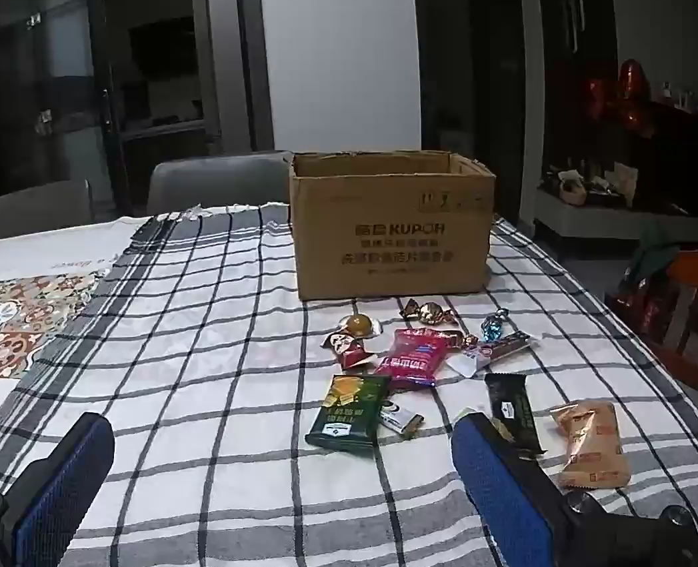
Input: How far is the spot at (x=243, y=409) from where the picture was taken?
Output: around 32.6 centimetres
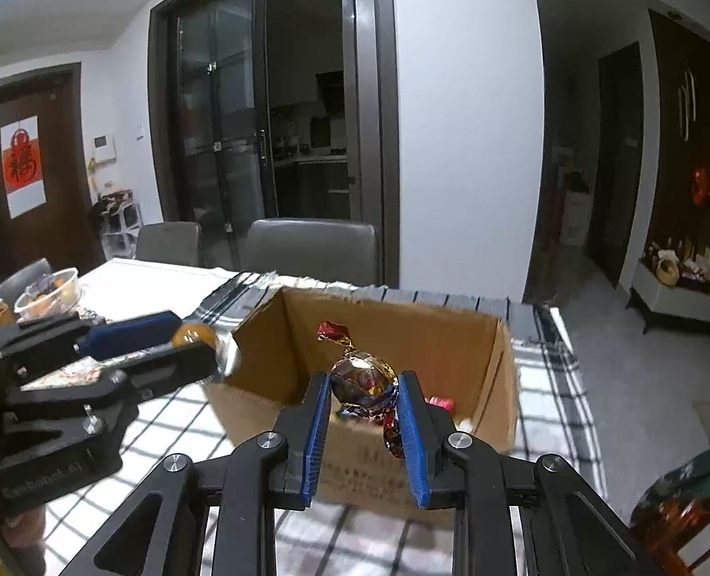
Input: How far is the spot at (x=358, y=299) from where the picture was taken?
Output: around 31.1 centimetres
